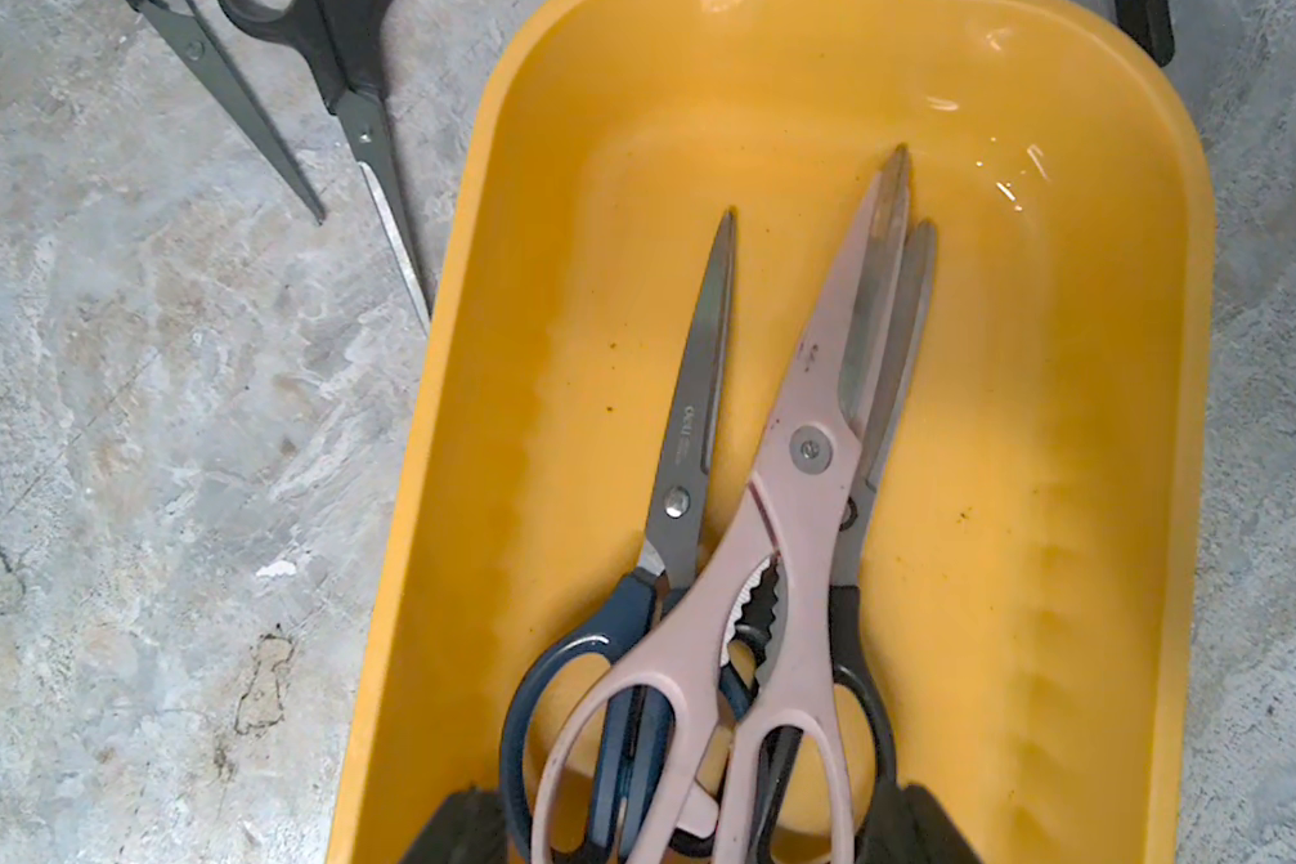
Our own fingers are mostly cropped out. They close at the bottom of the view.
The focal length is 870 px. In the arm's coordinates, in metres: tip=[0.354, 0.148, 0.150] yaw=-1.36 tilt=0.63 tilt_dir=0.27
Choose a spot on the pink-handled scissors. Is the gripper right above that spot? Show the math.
Pink-handled scissors: at (805, 516)
Where the gripper would land: (694, 651)
Gap right in the image ≈ 0.028 m
Gap up in the image ≈ 0.030 m
Image right, in the arm's axes = (cos(yaw), sin(yaw)) = (cos(-1.36), sin(-1.36)) = (0.209, -0.978)
Image up, in the arm's axes = (-sin(yaw), cos(yaw)) = (0.978, 0.209)
Move = gap right × image right + gap up × image up = 0.028 × (0.209, -0.978) + 0.030 × (0.978, 0.209) = (0.035, -0.021) m
New position = tip + move = (0.354, 0.148) + (0.035, -0.021) = (0.389, 0.127) m
Distance to move = √(0.035² + (-0.021)²) = 0.041 m
Lined up (within 0.02 m)? 0.041 ≥ 0.02, so no
